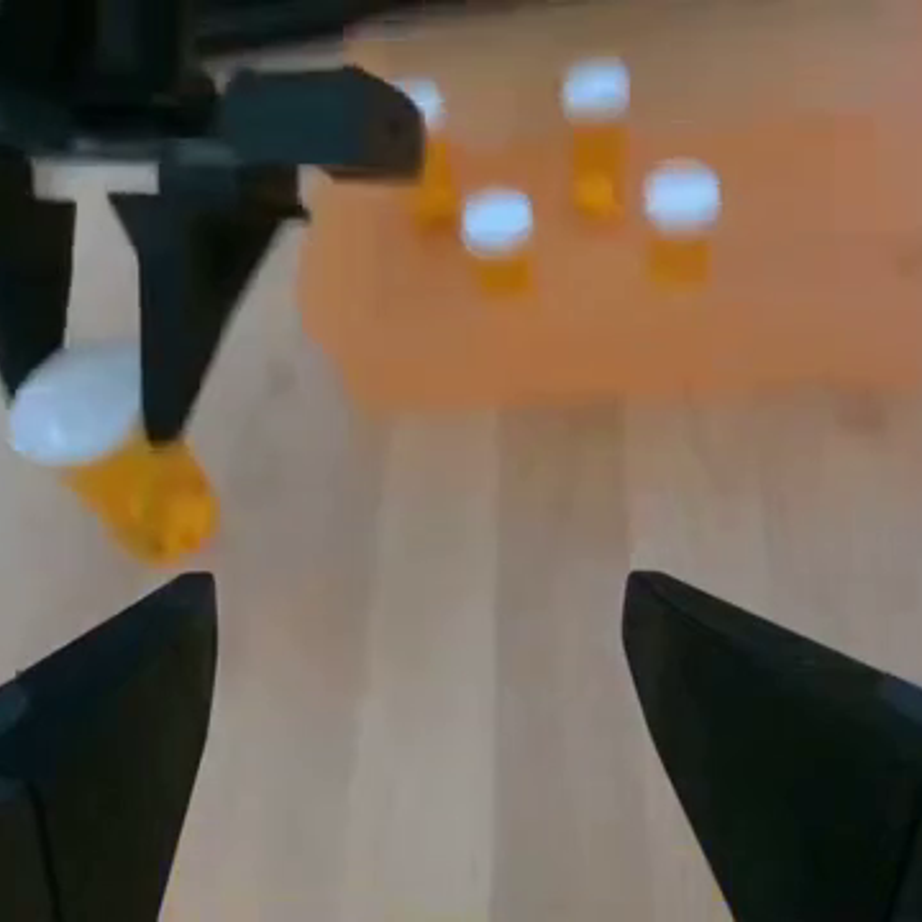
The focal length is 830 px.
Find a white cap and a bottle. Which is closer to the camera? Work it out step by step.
White cap: at (78, 400), depth ≈ 25.1 cm
Bottle: at (142, 485), depth ≈ 28.7 cm
Compare the depths: 25.1 < 28.7
Answer: white cap
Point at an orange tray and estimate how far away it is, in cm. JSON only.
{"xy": [892, 239], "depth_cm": 34.0}
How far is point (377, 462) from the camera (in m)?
0.343
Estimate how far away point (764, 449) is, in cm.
30.6
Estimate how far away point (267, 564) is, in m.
0.329
